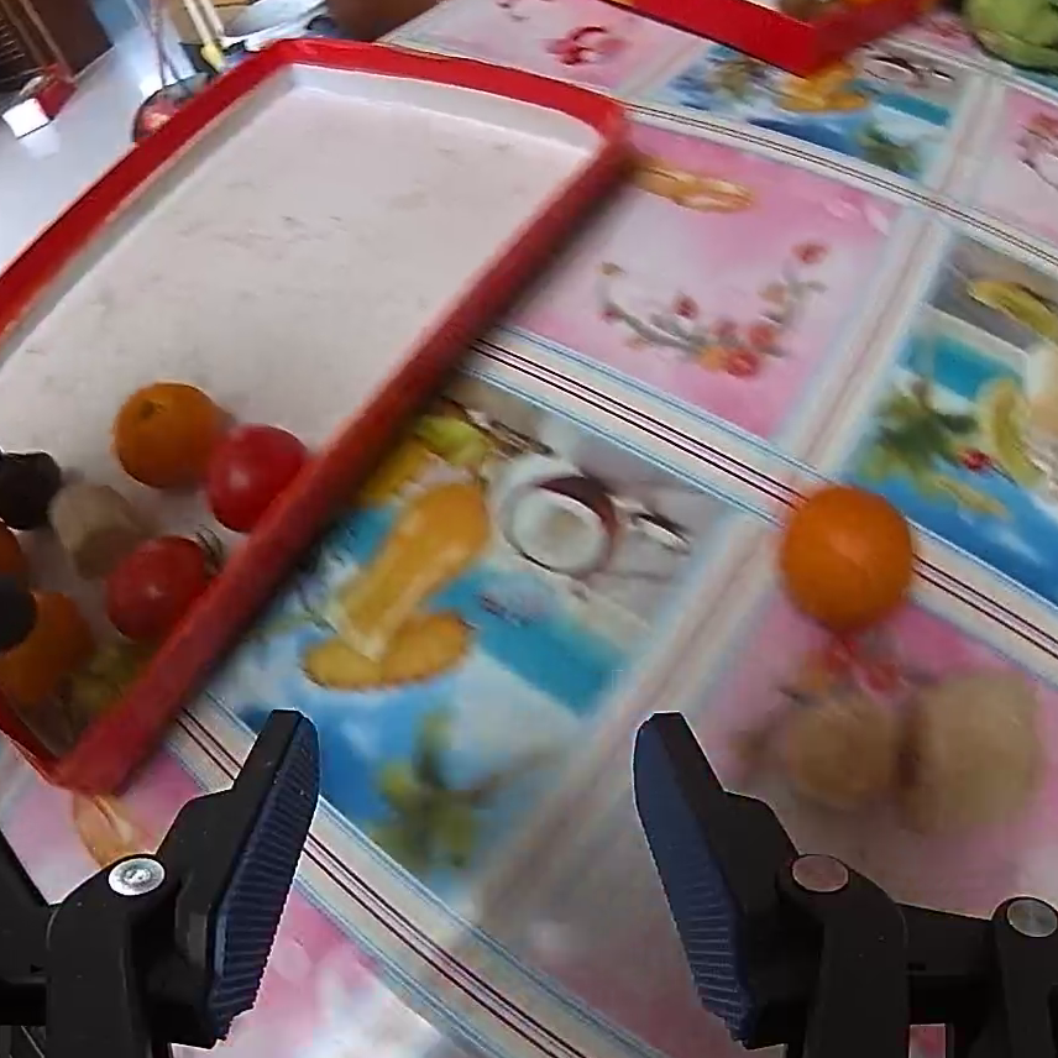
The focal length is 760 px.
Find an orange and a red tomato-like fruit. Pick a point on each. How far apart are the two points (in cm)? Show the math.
Orange: pixel (846, 544), depth: about 15.4 cm
Red tomato-like fruit: pixel (255, 460), depth: about 20.6 cm
Offset in the image plane: about 14.5 cm
Depth offset = 20.6 - 15.4 = 5.2 cm
Distance = sqrt(offset in the image plane^2 + depth offset^2) = sqrt(14.5^2 + 5.2^2) = 15.4 cm
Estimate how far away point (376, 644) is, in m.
0.202
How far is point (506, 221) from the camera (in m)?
0.265
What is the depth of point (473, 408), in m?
0.232
